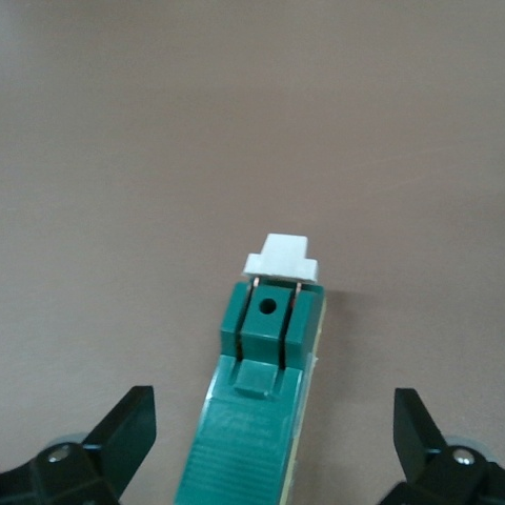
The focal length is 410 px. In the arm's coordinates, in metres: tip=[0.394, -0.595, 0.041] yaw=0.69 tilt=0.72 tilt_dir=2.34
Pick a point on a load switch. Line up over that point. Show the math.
Load switch: pixel (261, 421)
Spot straight below the gripper: (280, 424)
Offset right in the picture: about -0.009 m
Offset up in the picture: about 0.001 m
Picture right, in the arm's axes = (cos(yaw), sin(yaw)) = (cos(0.69), sin(0.69)) = (0.771, 0.637)
Picture up, in the arm's axes = (-sin(yaw), cos(yaw)) = (-0.637, 0.771)
Move = offset right * picture right + offset up * picture up = -0.009 * (0.771, 0.637) + 0.001 * (-0.637, 0.771) = (-0.008, -0.005) m
Goal = tip + move = (0.394, -0.595) + (-0.008, -0.005) = (0.386, -0.600) m
Length of the move = sqrt((-0.008)^2 + (-0.005)^2) = 0.009 m
Lined up to begin with (within 0.02 m)? 0.009 < 0.02, so yes
